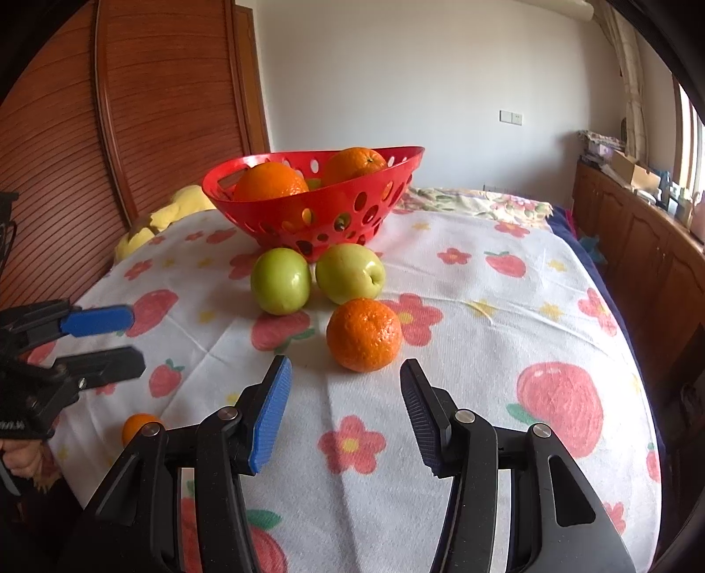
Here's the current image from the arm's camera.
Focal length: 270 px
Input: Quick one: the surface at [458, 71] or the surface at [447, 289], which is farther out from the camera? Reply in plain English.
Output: The surface at [458, 71] is the more distant one.
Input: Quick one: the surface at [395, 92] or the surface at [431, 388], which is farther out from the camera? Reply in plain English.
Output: The surface at [395, 92] is the more distant one.
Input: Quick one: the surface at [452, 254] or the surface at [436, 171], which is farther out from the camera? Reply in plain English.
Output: The surface at [436, 171] is the more distant one.
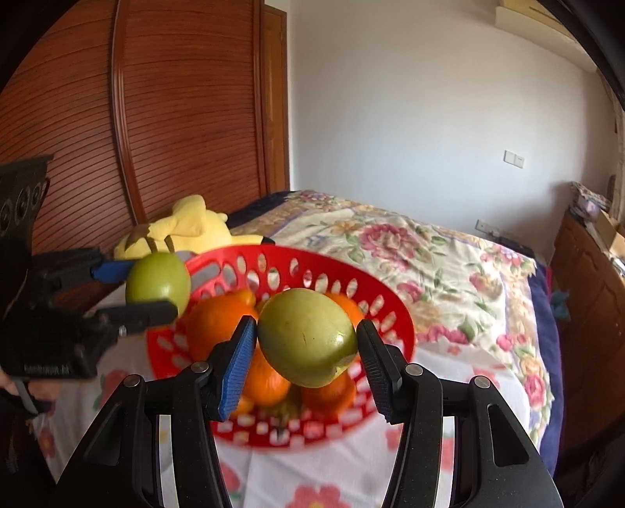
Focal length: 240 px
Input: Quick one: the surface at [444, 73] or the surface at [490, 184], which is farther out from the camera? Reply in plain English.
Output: The surface at [490, 184] is the more distant one.
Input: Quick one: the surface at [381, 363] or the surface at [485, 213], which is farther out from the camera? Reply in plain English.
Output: The surface at [485, 213] is the more distant one.
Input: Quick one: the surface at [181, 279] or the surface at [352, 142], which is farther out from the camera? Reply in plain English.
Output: The surface at [352, 142] is the more distant one.
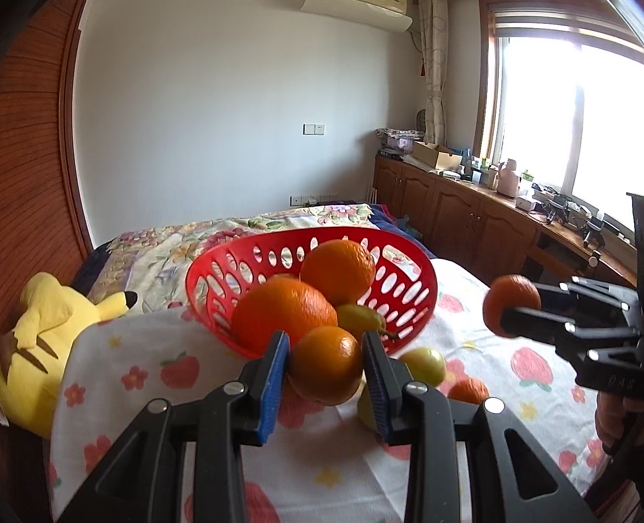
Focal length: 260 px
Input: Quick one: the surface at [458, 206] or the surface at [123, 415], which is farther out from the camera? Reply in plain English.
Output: The surface at [458, 206] is the more distant one.
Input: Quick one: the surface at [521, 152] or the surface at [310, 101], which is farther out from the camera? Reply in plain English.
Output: The surface at [310, 101] is the more distant one.
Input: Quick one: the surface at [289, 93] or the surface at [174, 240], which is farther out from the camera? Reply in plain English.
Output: The surface at [289, 93] is the more distant one.
